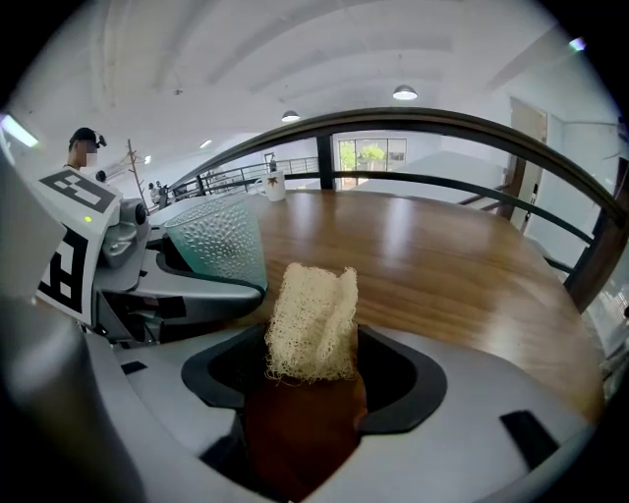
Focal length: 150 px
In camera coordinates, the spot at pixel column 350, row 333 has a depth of 3.8in.
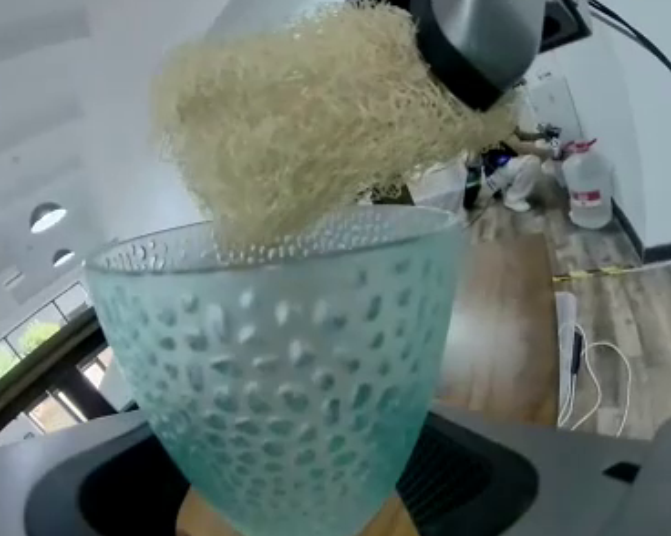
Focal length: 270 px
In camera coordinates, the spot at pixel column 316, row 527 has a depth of 3.8in.
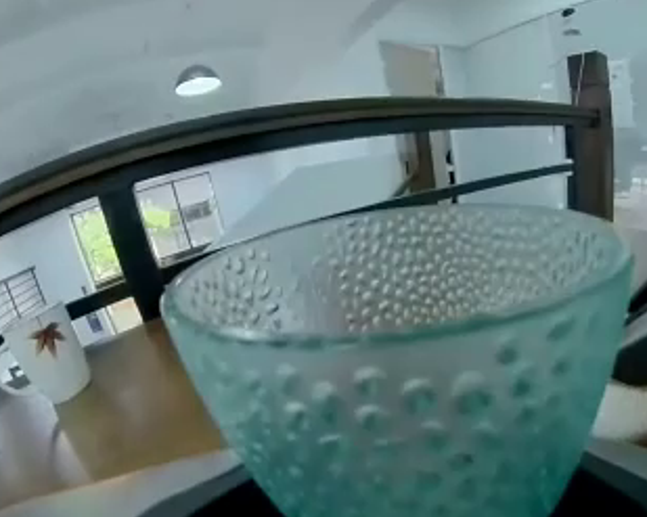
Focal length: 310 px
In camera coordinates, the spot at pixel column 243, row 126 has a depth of 21.9in.
